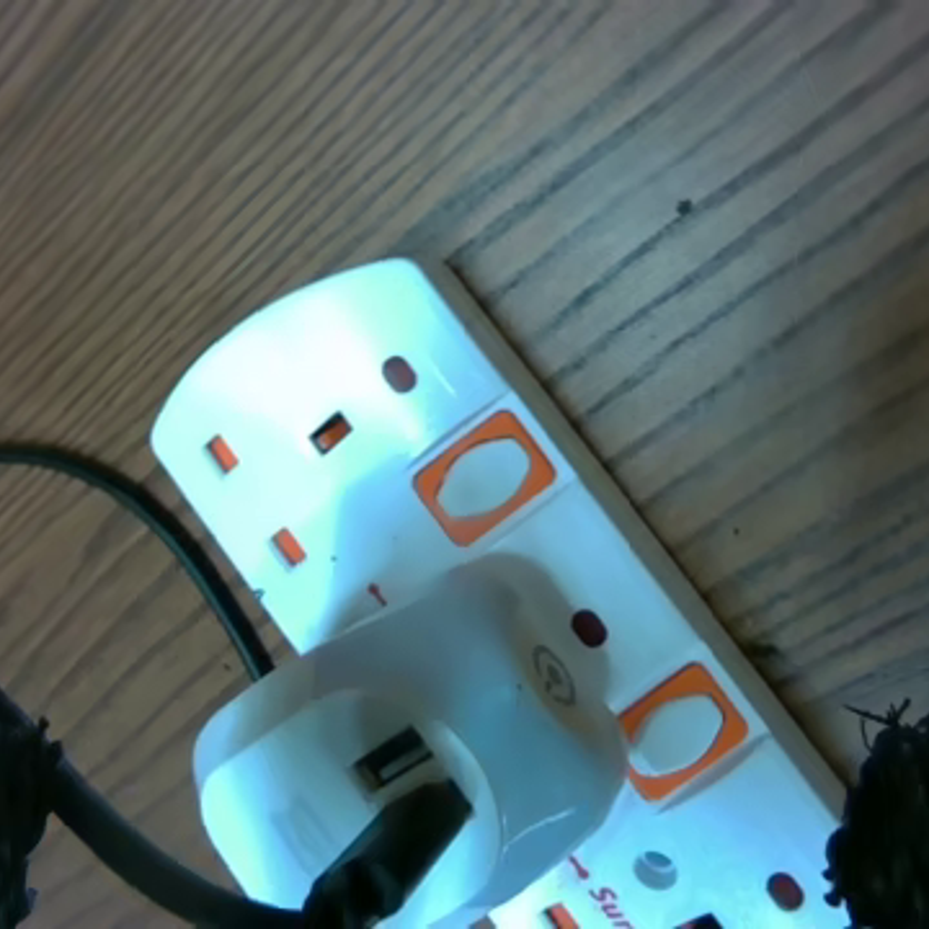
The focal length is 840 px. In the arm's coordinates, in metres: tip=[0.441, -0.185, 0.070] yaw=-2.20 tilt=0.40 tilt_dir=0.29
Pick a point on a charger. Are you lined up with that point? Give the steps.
Charger: pixel (393, 847)
Where the gripper would land: (506, 685)
Offset right in the image ~ -0.011 m
Offset up in the image ~ -0.017 m
Image right, in the arm's axes = (cos(yaw), sin(yaw)) = (cos(-2.20), sin(-2.20)) = (-0.589, -0.808)
Image up, in the arm's axes = (-sin(yaw), cos(yaw)) = (0.808, -0.589)
Move = offset right * image right + offset up * image up = -0.011 * (-0.589, -0.808) + (-0.017) * (0.808, -0.589) = (-0.007, 0.019) m
New position = tip + move = (0.441, -0.185) + (-0.007, 0.019) = (0.434, -0.166) m
Distance to move = sqrt((-0.007)**2 + 0.019**2) = 0.02025 m
Lined up (within 0.02 m)? 0.02025 >= 0.02, so no
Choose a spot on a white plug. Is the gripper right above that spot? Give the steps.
White plug: pixel (416, 723)
Where the gripper would land: (506, 685)
Offset right in the image ~ -0.013 m
Offset up in the image ~ -0.006 m
Image right, in the arm's axes = (cos(yaw), sin(yaw)) = (cos(-2.20), sin(-2.20)) = (-0.589, -0.808)
Image up, in the arm's axes = (-sin(yaw), cos(yaw)) = (0.808, -0.589)
Move = offset right * image right + offset up * image up = -0.013 * (-0.589, -0.808) + (-0.006) * (0.808, -0.589) = (0.003, 0.014) m
New position = tip + move = (0.441, -0.185) + (0.003, 0.014) = (0.444, -0.171) m
Distance to move = sqrt(0.003**2 + 0.014**2) = 0.014 m
Lined up (within 0.02 m)? 0.014 < 0.02, so yes
